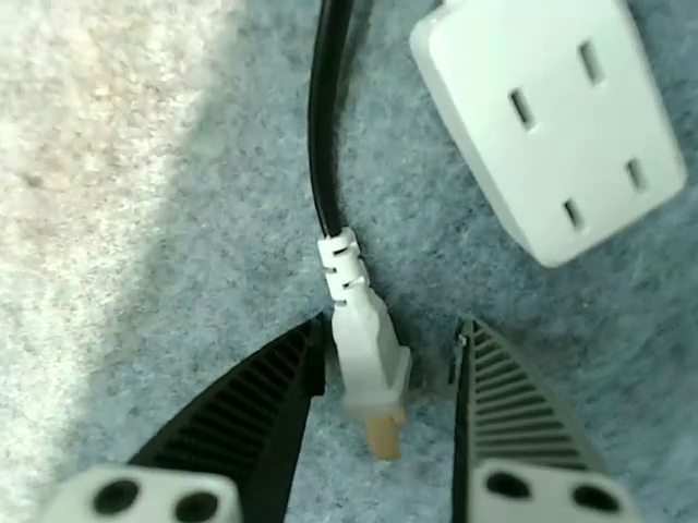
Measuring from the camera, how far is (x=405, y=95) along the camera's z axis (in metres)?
0.095

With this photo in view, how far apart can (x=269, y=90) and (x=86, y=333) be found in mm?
71

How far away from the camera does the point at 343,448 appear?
0.455 feet

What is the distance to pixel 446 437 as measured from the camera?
140mm

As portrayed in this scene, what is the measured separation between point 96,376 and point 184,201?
0.173 ft

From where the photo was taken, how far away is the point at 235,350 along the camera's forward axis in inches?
4.73

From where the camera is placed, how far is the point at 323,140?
3.75 inches

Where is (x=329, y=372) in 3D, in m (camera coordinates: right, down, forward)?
(-0.005, 0.028, 0.126)

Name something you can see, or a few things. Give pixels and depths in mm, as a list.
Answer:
- white outlet block (551, 119): 79 mm

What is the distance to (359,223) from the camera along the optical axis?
4.21 inches

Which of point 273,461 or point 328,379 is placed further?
point 328,379

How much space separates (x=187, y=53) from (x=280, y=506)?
0.288 ft

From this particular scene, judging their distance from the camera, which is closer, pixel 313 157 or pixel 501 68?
pixel 501 68

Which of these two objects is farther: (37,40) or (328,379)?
(328,379)

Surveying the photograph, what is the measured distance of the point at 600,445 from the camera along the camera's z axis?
0.481 ft

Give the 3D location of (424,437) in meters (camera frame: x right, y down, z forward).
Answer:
(0.021, 0.050, 0.139)

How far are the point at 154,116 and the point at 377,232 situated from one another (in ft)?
0.165

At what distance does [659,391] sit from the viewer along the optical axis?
13.8 centimetres
